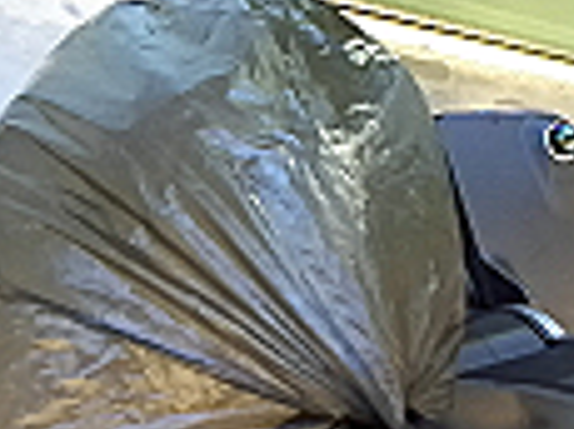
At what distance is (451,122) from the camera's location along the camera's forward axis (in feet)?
1.897

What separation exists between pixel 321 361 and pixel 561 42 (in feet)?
3.986

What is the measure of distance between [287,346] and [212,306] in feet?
0.082

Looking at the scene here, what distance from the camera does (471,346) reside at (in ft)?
1.267

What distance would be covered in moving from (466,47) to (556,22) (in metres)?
0.230

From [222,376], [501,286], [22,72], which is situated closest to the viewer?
[222,376]

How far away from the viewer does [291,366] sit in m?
0.133

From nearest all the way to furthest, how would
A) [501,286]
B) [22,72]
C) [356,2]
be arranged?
[501,286], [22,72], [356,2]

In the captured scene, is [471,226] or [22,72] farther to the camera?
[22,72]

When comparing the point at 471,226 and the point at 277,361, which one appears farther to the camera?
the point at 471,226

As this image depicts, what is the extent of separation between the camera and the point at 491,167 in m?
0.568

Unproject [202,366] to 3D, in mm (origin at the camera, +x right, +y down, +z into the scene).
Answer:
(-24, 44, 131)

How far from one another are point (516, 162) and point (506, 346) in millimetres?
289

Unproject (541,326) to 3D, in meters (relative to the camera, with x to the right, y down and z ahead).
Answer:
(0.232, 0.103, 0.408)

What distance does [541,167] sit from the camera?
0.590m

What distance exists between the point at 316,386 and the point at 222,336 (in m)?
0.032

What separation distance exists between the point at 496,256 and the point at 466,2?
28.79 inches

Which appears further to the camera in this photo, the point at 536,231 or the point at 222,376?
the point at 536,231

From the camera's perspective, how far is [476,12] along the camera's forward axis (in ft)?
3.344

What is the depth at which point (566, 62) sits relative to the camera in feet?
3.527

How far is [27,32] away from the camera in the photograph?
73.7 cm

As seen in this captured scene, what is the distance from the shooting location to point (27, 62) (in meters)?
0.726

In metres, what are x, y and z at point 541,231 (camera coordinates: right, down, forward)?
(0.317, 0.022, 0.558)
